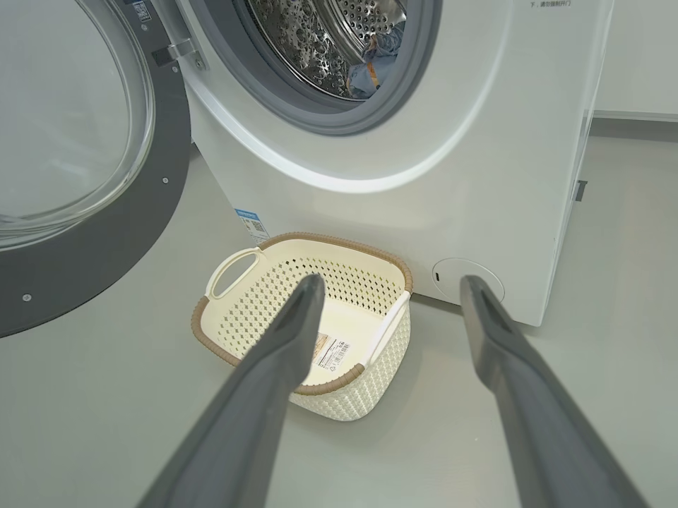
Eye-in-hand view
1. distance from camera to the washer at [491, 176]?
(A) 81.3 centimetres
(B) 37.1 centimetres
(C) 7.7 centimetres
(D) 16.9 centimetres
B
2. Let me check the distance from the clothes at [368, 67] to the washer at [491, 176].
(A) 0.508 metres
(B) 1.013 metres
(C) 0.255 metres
C
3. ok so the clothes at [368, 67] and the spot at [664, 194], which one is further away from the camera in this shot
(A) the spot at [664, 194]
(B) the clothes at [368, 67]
A
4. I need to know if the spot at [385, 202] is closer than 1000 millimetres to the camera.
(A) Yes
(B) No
A
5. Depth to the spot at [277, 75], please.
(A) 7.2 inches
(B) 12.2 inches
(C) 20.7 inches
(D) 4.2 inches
C
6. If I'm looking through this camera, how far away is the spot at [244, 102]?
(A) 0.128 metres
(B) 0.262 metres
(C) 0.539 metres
C
